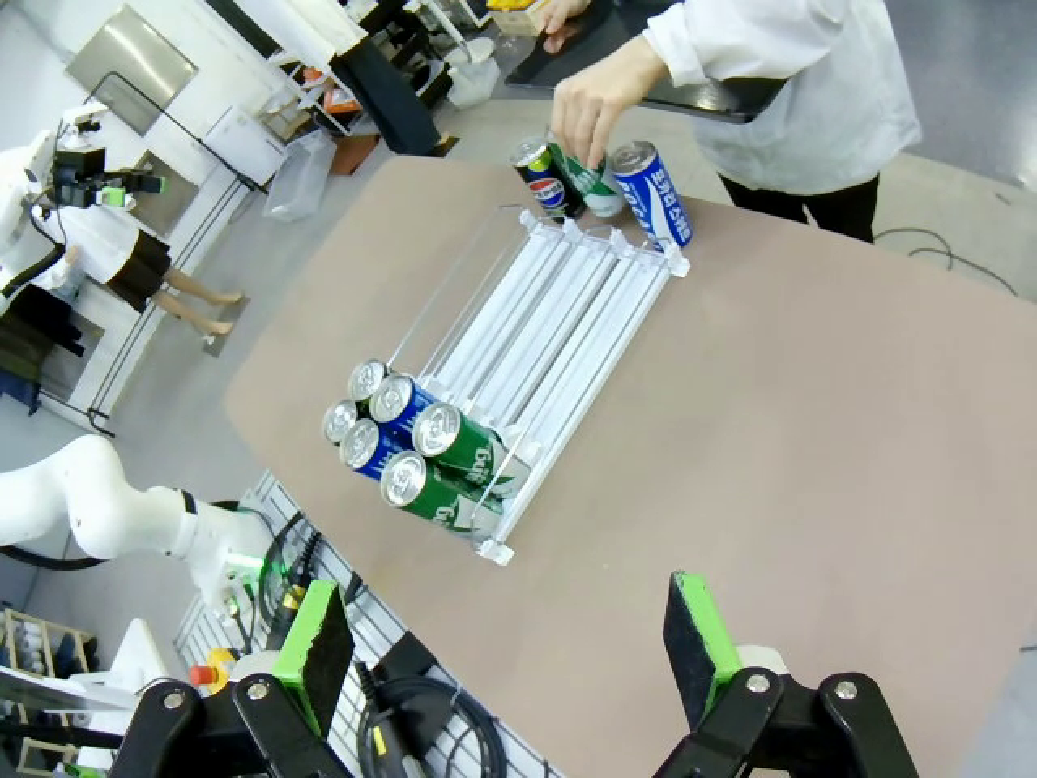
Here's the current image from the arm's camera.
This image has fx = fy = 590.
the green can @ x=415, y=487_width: 0.04 m.
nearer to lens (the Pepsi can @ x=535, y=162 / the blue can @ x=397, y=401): The blue can.
